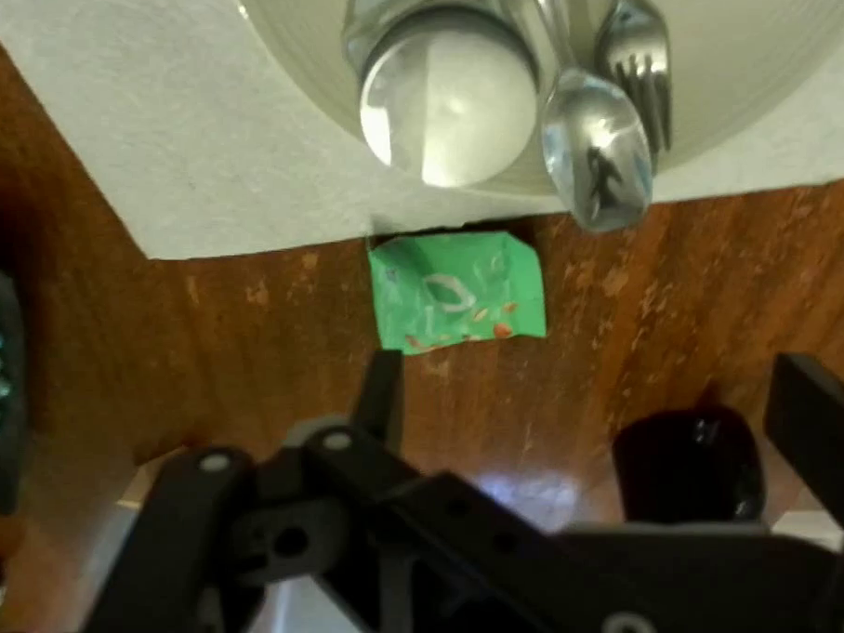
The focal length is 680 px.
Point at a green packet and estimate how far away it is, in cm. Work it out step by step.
Location: (458, 290)
Endpoints: (373, 300), (541, 277)
Size in the image = √((541 − 373)² + (300 − 277)²) = 170 px
True size ≈ 8.2 cm
Depth = focal length × true size ÷ size in the image = 680 × 8.2 ÷ 170 = 32.8 cm
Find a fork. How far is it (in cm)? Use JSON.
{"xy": [638, 56], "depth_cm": 23.5}
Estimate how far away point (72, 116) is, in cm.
28.7
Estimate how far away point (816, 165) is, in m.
0.299
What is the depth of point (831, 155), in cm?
29.5
